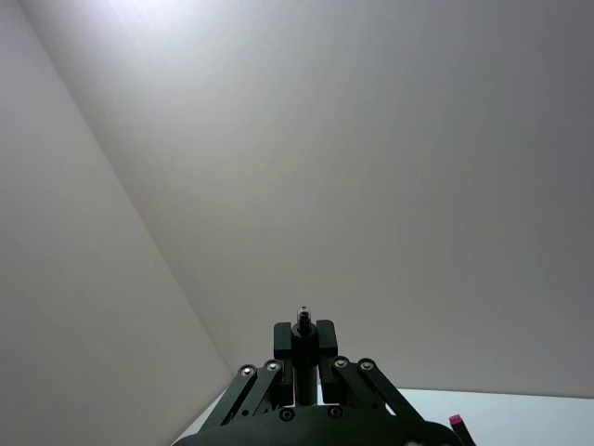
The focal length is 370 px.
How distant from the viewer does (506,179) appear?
41.9 cm

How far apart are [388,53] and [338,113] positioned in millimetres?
101

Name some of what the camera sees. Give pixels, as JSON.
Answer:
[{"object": "shaft", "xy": [302, 321]}]

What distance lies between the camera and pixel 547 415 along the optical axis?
0.482 metres

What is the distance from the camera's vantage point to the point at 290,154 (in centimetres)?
57.8

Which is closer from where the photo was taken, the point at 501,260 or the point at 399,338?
the point at 501,260

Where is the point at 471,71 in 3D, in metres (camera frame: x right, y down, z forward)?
(0.192, -0.166, 0.395)

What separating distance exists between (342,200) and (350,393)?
0.437 m

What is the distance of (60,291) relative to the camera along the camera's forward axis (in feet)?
2.291

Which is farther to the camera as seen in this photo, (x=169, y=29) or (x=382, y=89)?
(x=169, y=29)

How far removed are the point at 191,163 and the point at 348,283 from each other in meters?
0.375

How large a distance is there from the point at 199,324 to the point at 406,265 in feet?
1.969

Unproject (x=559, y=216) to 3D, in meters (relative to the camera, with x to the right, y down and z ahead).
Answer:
(0.293, -0.008, 0.403)

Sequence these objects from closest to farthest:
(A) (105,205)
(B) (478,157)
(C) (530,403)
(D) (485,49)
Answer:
(D) (485,49) < (B) (478,157) < (C) (530,403) < (A) (105,205)

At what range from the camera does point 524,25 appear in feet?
1.160

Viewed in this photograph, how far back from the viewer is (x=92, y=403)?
69.8 centimetres

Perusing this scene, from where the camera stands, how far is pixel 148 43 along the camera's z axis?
635mm

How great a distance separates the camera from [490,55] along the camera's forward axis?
379 mm
